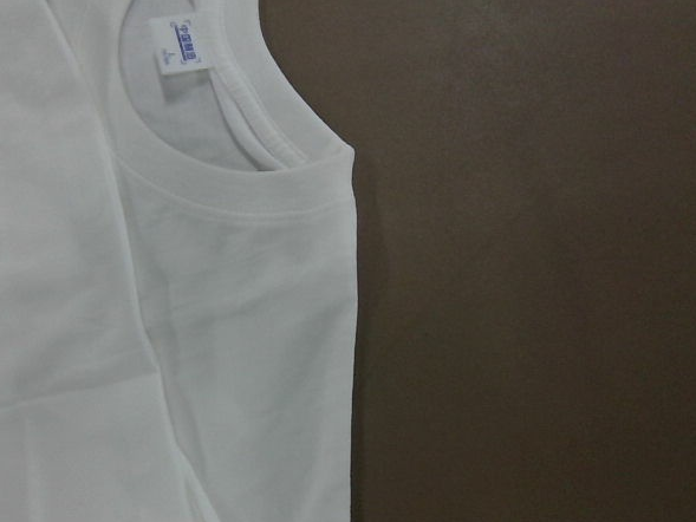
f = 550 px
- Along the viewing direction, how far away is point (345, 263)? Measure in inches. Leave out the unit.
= 9.4
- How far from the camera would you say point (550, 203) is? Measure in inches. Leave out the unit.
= 9.3
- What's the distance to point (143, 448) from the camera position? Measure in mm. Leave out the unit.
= 231
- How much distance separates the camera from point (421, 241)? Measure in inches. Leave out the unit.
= 9.4
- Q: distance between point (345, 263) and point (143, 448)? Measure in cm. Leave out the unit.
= 11.5
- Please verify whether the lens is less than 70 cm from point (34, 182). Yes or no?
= Yes.
